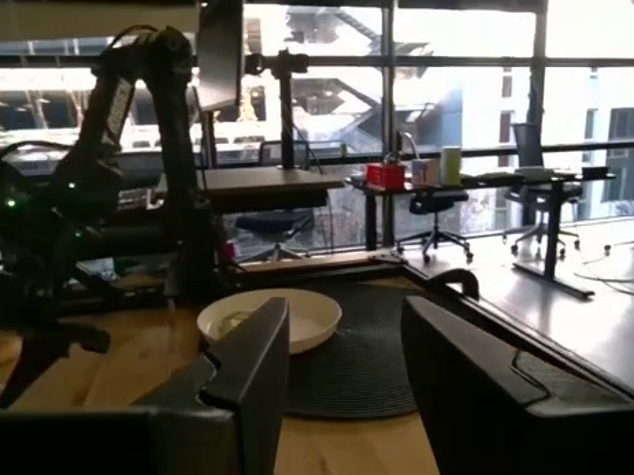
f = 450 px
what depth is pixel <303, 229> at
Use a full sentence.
Pixel <303, 229> has a depth from the camera of 337.9 cm.
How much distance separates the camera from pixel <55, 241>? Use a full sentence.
The distance from the camera to pixel <55, 241> is 47.7 cm.
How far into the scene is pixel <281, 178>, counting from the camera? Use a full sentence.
Seen from the camera, pixel <281, 178> lies at a depth of 126.5 cm.
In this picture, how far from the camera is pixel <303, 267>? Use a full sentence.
In this image, the depth of pixel <303, 267> is roughly 86.3 cm.
